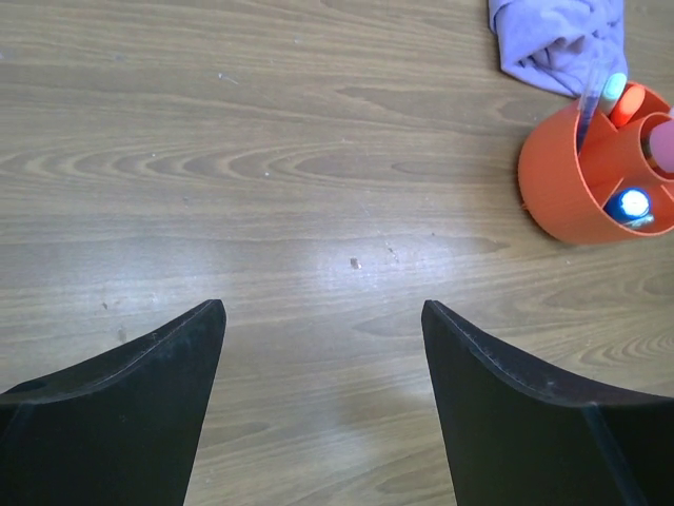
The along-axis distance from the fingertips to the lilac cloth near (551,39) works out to 363 mm.
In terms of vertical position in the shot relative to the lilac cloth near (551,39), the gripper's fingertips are further down.
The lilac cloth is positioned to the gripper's right.
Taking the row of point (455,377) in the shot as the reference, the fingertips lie above it.
